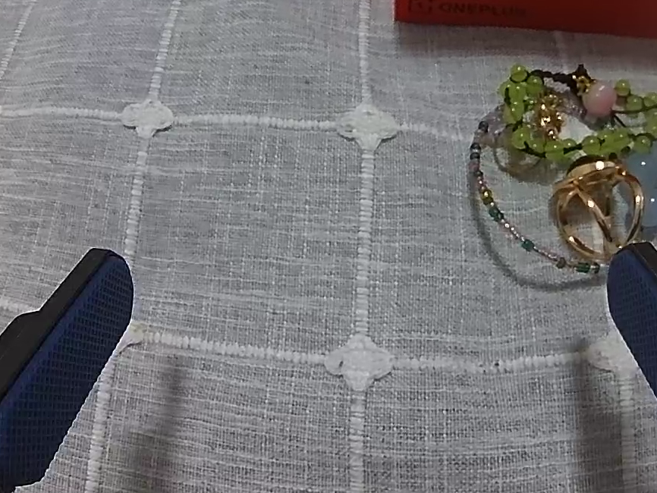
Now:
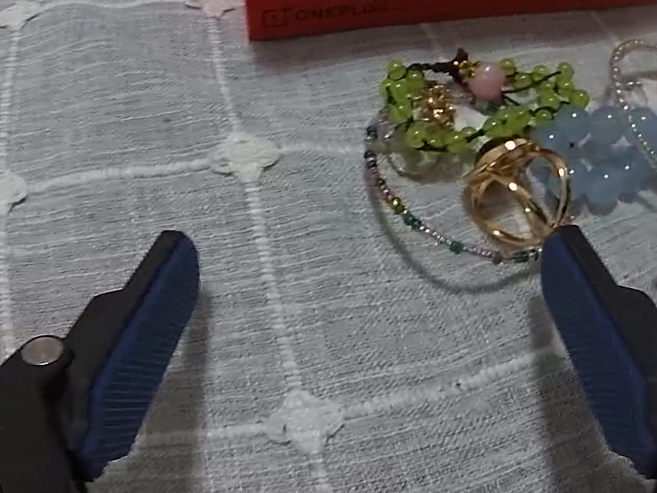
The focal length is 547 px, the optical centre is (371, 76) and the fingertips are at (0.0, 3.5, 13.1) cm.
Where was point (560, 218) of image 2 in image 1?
[631, 241]
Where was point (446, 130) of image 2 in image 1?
[549, 138]
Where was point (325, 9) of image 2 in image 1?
[467, 5]
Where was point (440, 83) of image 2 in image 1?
[556, 93]
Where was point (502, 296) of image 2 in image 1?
[559, 297]
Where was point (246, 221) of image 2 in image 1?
[357, 183]
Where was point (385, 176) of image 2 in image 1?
[484, 169]
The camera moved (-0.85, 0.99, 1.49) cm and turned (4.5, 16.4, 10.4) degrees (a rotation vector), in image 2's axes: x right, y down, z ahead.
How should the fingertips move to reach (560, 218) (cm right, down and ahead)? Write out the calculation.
Same point in image 1: (631, 241)
Lens distortion: too large to triangulate
Estimated depth ≈ 13.1 cm
Right of the camera ≈ 4.8 cm
Down from the camera ≈ 3.6 cm
From the fingertips = (right, down, depth) - fingertips = (4.8, 3.6, 13.1) - (0.0, 3.5, 13.1) = (4.8, 0.1, 0.0) cm
Would closing now pinch that exact spot? maybe
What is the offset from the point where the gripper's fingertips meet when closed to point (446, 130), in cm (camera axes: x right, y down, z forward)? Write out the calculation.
Same point in image 1: (549, 138)
Lens distortion: too large to triangulate
Estimated depth ≈ 14.1 cm
Right of the camera = (x - centre x) · depth / focal length = (446 - 371) · 14.1 / 547 = 1.9 cm
Down from the camera = (y - centre y) · depth / focal length = (130 - 76) · 14.1 / 547 = 1.4 cm
From the fingertips = (right, down, depth) - fingertips = (1.9, 1.4, 14.1) - (0.0, 3.5, 13.1) = (1.9, -2.1, 1.0) cm
Would closing now pinch that exact spot? no
